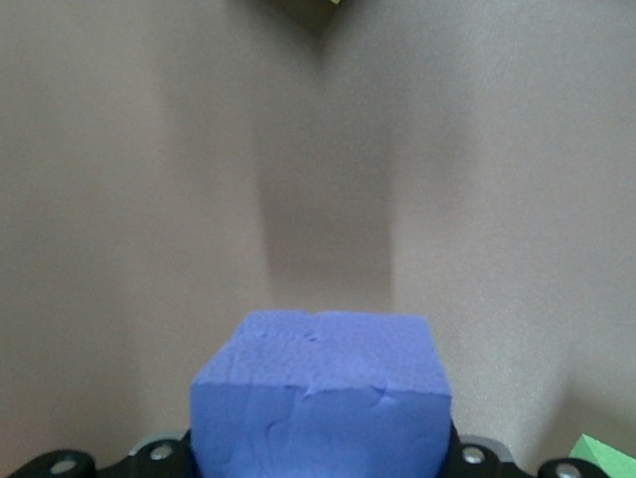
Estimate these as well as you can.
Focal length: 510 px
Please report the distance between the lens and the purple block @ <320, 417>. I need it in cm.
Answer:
The camera is 11.2 centimetres from the purple block @ <320, 417>.
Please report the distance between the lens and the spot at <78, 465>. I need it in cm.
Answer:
The camera is 11.4 centimetres from the spot at <78, 465>.
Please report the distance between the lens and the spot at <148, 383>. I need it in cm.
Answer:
The camera is 29.0 centimetres from the spot at <148, 383>.
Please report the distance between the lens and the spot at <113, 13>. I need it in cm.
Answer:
The camera is 26.3 centimetres from the spot at <113, 13>.
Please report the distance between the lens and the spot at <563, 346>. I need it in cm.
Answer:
The camera is 23.9 centimetres from the spot at <563, 346>.
